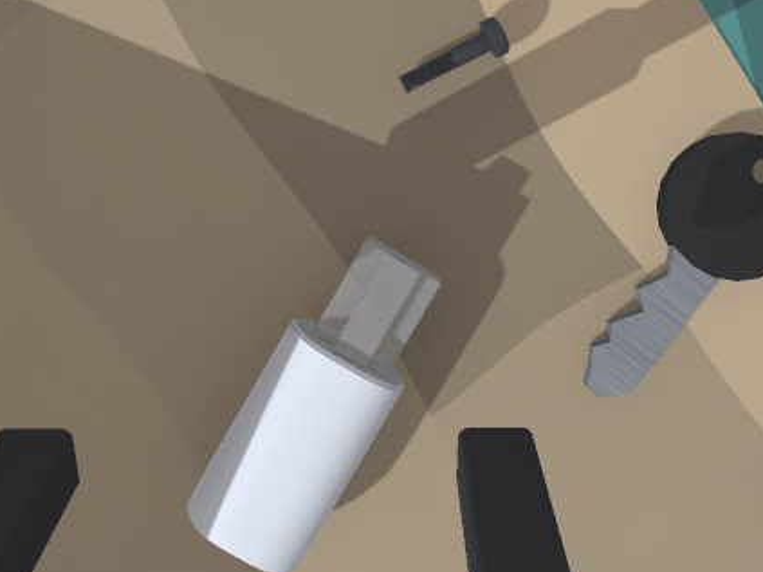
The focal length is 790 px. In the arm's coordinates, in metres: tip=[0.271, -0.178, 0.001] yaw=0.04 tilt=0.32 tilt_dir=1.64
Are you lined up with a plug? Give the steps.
Plug: at (312, 415)
Going straight down, the gripper lands at: (287, 409)
Offset right in the picture ~ 0.003 m
Offset up in the picture ~ -0.001 m
Picture right, in the arm's axes = (cos(yaw), sin(yaw)) = (cos(0.04), sin(0.04)) = (0.999, 0.040)
Picture up, in the arm's axes = (-sin(yaw), cos(yaw)) = (-0.040, 0.999)
Move = offset right * picture right + offset up * picture up = 0.003 * (0.999, 0.040) + (-0.001) * (-0.040, 0.999) = (0.003, -0.001) m
New position = tip + move = (0.271, -0.178) + (0.003, -0.001) = (0.274, -0.179) m
Length of the move = sqrt(0.003**2 + (-0.001)**2) = 0.003 m
Lined up (within 0.02 m)? 0.003 < 0.02, so yes
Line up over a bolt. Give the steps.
Bolt: at (460, 55)
Going straight down, the gripper lands at: (287, 409)
Offset right in the picture ~ 0.023 m
Offset up in the picture ~ 0.047 m
Picture right, in the arm's axes = (cos(yaw), sin(yaw)) = (cos(0.04), sin(0.04)) = (0.999, 0.040)
Picture up, in the arm's axes = (-sin(yaw), cos(yaw)) = (-0.040, 0.999)
Move = offset right * picture right + offset up * picture up = 0.023 * (0.999, 0.040) + 0.047 * (-0.040, 0.999) = (0.021, 0.048) m
New position = tip + move = (0.271, -0.178) + (0.021, 0.048) = (0.292, -0.130) m
Length of the move = sqrt(0.021**2 + 0.048**2) = 0.052 m
Lined up before moving (within 0.02 m)? 0.052 >= 0.02, so no
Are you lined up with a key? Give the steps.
Key: at (706, 246)
Going straight down, the gripper lands at: (287, 409)
Offset right in the picture ~ 0.059 m
Offset up in the picture ~ 0.020 m
Picture right, in the arm's axes = (cos(yaw), sin(yaw)) = (cos(0.04), sin(0.04)) = (0.999, 0.040)
Picture up, in the arm's axes = (-sin(yaw), cos(yaw)) = (-0.040, 0.999)
Move = offset right * picture right + offset up * picture up = 0.059 * (0.999, 0.040) + 0.020 * (-0.040, 0.999) = (0.058, 0.022) m
New position = tip + move = (0.271, -0.178) + (0.058, 0.022) = (0.329, -0.156) m
Length of the move = sqrt(0.058**2 + 0.022**2) = 0.062 m
Lined up (within 0.02 m)? 0.062 >= 0.02, so no
